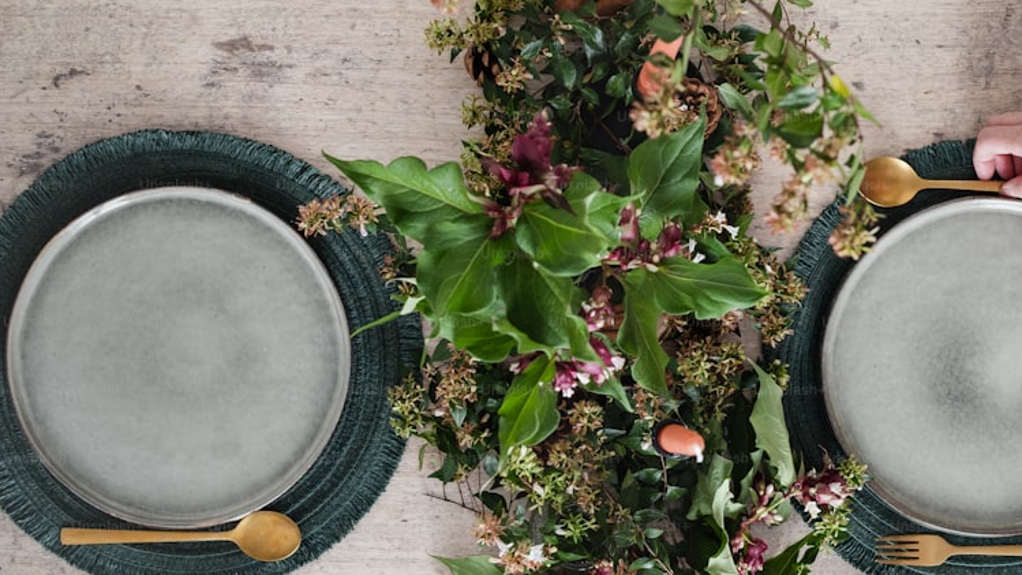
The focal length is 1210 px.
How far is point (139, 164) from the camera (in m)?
0.976
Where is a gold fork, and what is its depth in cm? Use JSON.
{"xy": [943, 551], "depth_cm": 97.4}
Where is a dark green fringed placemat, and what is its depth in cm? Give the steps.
Position in the image: (319, 484)
Edges: (4, 213), (365, 512)
Span in pixels = √((365 − 4)² + (512 − 213)²) = 469 px
Physical span ≈ 37.8 cm
Depth = focal length × physical span / span in pixels = 1210 × 37.8 / 469 = 97.5 cm
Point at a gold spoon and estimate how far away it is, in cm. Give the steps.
Position in the image: (243, 536)
Edges: (60, 536), (300, 536)
Span in pixels = 300 − 60 = 240 px
Physical span ≈ 19.2 cm
Depth = focal length × physical span / span in pixels = 1210 × 19.2 / 240 = 96.8 cm
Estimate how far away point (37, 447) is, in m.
0.966
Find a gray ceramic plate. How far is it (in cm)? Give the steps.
Position in the image: (179, 357)
Edges: (10, 327), (345, 387)
Span in pixels = √((345 − 10)² + (387 − 327)²) = 340 px
Physical span ≈ 27.3 cm
Depth = focal length × physical span / span in pixels = 1210 × 27.3 / 340 = 97.2 cm
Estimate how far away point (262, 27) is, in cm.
98.7
